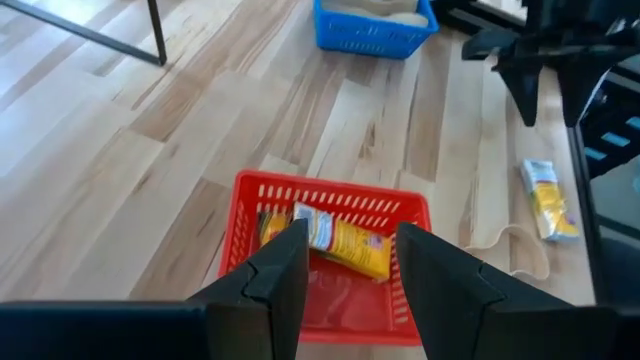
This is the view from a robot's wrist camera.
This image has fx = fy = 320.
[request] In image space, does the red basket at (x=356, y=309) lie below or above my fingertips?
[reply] Below.
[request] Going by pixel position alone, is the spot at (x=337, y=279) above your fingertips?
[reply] No.
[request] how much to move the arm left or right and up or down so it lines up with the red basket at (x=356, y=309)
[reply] Right: 1.7 centimeters, then down: 13.1 centimeters.
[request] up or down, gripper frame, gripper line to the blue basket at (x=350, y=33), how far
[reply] Up: 9.2 centimeters.
